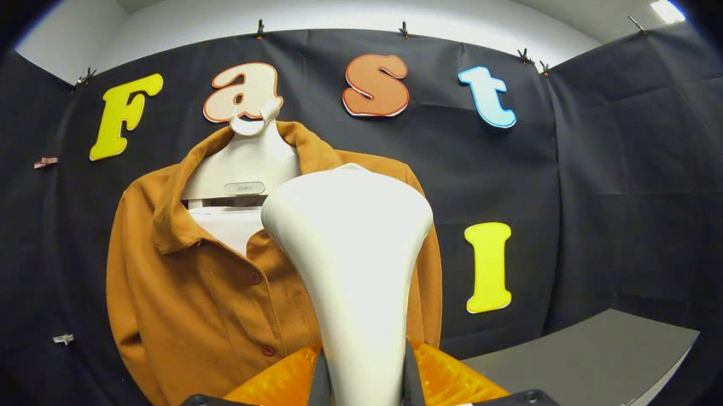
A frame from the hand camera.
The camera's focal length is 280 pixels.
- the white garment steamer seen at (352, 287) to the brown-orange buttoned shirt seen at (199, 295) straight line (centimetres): 23
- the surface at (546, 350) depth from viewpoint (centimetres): 35
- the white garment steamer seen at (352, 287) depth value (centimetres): 11
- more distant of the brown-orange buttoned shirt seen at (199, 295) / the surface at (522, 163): surface at (522, 163)
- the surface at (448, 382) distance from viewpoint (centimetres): 8
